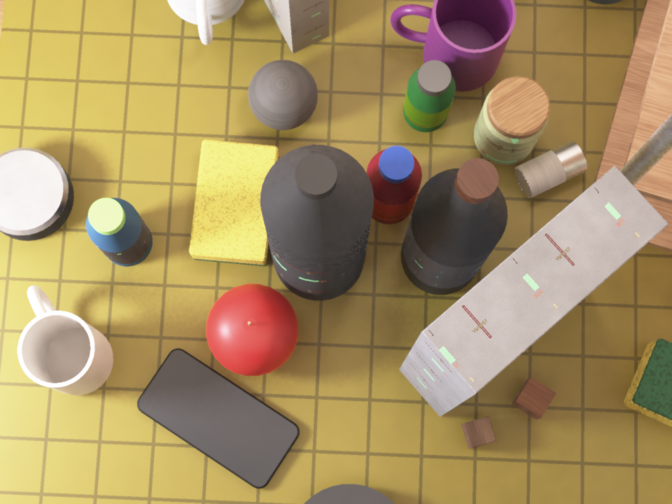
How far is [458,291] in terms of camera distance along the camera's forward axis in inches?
46.26

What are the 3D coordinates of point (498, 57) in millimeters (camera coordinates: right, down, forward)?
(151, -181, 1149)

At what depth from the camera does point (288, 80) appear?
3.755ft

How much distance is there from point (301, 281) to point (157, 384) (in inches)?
7.12

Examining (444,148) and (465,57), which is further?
(444,148)

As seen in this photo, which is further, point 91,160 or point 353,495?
point 91,160

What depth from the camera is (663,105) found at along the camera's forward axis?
3.424 feet

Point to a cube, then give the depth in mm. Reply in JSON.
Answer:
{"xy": [478, 432], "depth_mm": 1126}

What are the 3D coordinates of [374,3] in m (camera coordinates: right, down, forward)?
(0.039, -0.248, 1.229)

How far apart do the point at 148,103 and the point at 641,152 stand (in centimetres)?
50.4

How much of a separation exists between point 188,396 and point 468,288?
283 mm

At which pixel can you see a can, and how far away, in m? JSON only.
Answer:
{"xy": [33, 194], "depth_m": 1.154}

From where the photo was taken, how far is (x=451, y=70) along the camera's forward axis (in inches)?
45.69

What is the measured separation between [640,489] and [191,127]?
1.798ft

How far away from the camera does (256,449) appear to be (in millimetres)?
1137

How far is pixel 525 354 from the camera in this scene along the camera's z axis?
1164mm

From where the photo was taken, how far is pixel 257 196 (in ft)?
3.808

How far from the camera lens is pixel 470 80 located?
1.181 meters
